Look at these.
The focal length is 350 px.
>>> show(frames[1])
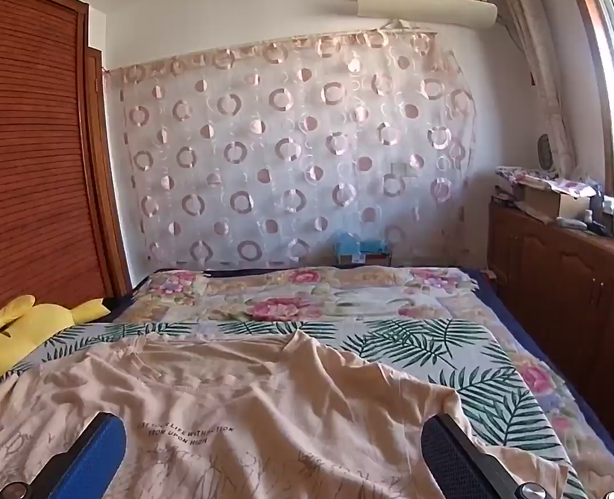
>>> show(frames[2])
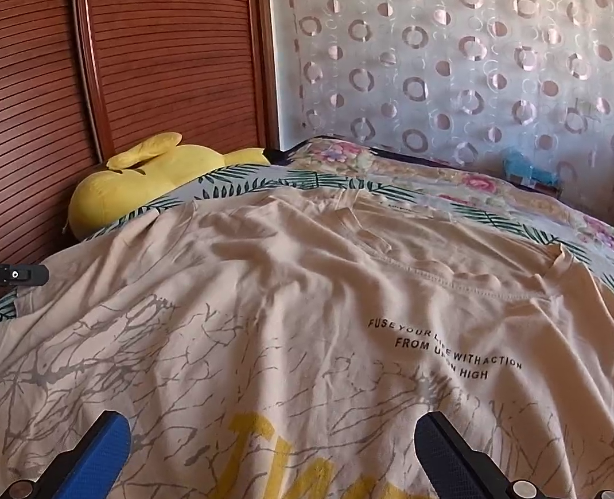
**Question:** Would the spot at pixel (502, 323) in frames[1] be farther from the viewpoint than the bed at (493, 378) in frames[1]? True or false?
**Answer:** true

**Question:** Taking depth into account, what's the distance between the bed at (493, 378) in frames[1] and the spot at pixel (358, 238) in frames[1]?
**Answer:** roughly 72 inches

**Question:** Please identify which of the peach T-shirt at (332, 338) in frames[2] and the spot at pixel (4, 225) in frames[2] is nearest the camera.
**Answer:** the peach T-shirt at (332, 338) in frames[2]

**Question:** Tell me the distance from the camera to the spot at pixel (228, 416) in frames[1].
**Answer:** roughly 11 inches

